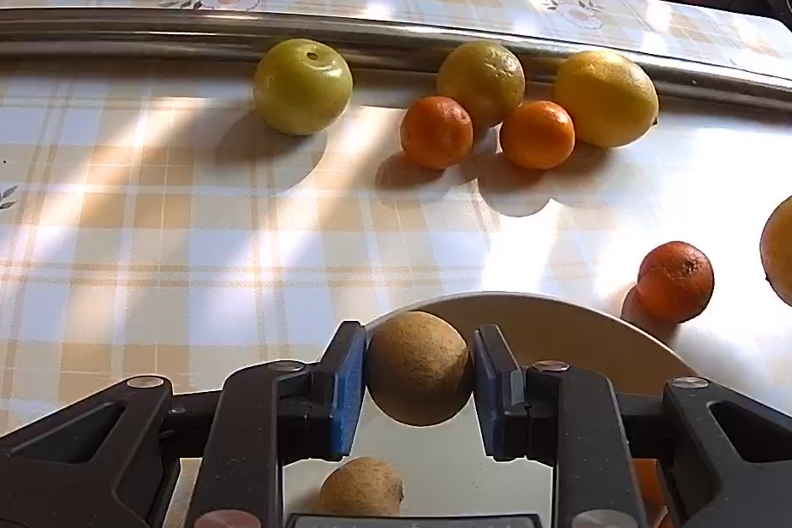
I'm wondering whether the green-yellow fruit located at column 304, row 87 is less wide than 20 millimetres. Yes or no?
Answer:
no
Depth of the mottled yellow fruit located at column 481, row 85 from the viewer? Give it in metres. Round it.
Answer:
0.32 metres
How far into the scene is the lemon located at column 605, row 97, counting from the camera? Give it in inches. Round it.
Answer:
13 inches
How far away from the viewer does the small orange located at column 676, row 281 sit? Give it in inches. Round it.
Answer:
11 inches
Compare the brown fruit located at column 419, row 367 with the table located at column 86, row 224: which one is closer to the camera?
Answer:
the brown fruit
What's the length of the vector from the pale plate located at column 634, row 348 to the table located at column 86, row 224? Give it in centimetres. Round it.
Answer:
23 centimetres
